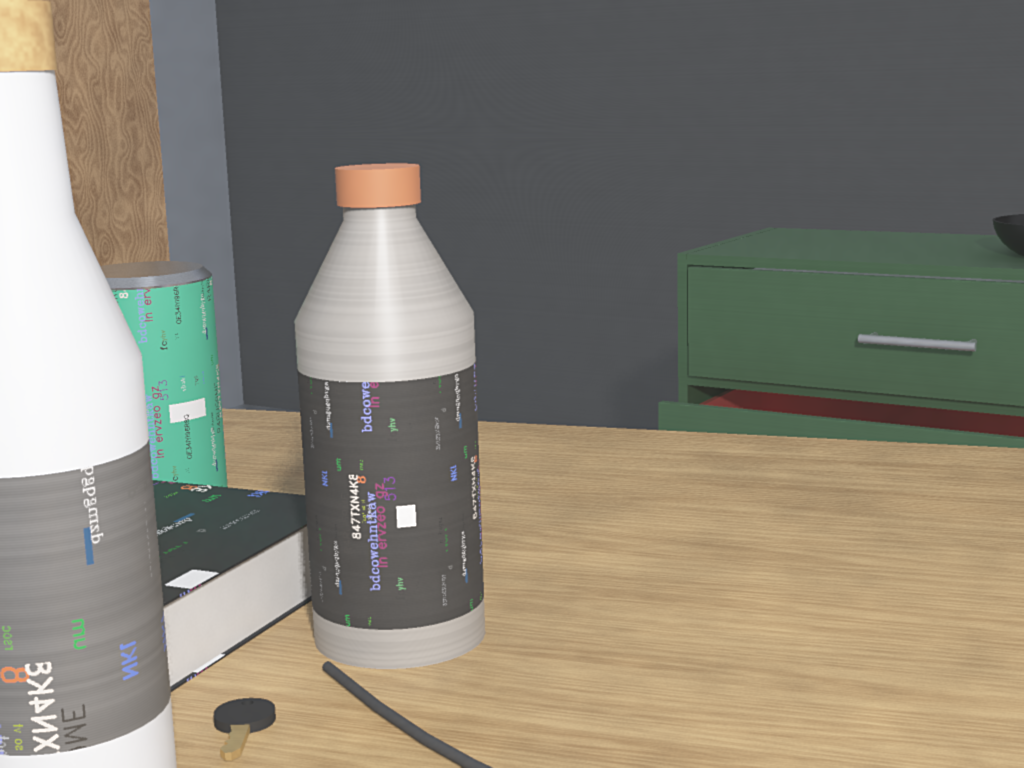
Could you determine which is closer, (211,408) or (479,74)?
(211,408)

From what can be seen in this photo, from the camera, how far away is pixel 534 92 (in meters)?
4.206

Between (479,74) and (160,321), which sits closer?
(160,321)

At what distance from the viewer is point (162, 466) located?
2.268 feet

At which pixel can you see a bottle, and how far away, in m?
(390, 436), 0.519 m

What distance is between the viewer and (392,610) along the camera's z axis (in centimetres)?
53.2

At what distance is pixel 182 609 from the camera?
0.529 metres

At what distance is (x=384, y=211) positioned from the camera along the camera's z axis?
0.522m

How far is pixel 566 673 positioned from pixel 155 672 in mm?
170

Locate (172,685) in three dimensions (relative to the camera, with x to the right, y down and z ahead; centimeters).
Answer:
(-12.0, 10.6, 52.6)

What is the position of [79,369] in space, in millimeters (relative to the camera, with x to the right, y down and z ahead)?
(-109, -4, 375)

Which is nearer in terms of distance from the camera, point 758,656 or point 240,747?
point 240,747

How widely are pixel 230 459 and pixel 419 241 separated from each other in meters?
0.342

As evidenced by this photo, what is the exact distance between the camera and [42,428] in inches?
14.62

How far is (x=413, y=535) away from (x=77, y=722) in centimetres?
16.3

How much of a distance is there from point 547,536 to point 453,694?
0.175 metres

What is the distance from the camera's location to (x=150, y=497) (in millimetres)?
404

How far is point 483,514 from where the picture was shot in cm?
71.7
